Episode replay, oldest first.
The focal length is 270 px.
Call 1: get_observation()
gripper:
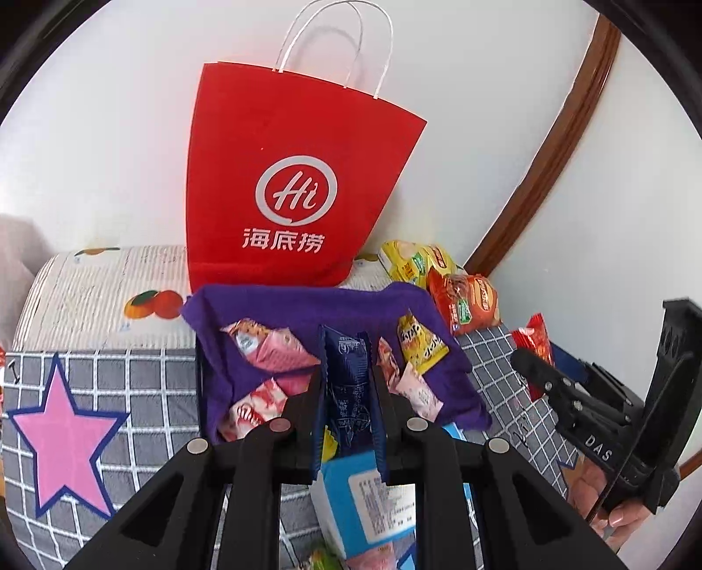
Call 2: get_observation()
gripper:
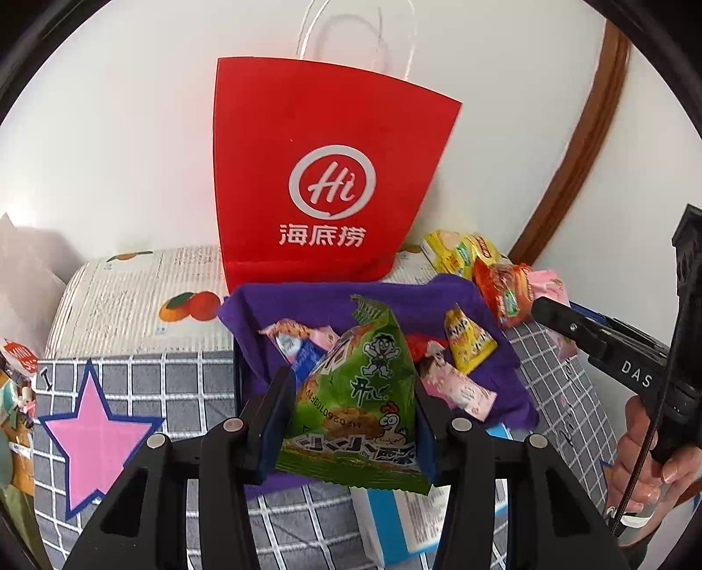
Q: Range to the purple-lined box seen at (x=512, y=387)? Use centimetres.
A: 28.7 cm.
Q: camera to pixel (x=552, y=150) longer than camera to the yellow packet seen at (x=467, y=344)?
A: Yes.
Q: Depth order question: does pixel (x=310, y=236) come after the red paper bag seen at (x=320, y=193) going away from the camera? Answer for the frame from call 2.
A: Yes.
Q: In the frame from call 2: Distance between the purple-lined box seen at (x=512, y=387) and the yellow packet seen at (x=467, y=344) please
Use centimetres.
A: 8.8 cm.
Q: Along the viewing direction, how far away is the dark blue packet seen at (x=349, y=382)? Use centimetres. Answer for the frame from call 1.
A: 11.0 cm.
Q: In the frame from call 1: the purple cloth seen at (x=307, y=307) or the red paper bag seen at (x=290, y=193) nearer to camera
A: The red paper bag.
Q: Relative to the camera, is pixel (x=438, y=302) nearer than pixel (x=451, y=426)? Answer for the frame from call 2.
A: No.
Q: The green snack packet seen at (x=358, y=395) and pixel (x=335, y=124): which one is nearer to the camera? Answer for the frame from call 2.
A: The green snack packet seen at (x=358, y=395).
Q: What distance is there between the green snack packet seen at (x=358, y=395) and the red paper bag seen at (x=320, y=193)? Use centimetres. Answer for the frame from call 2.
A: 21.3 cm.
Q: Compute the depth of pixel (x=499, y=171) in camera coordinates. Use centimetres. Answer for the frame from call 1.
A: 48.6 cm.
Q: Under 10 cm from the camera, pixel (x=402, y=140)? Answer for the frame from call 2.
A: No.
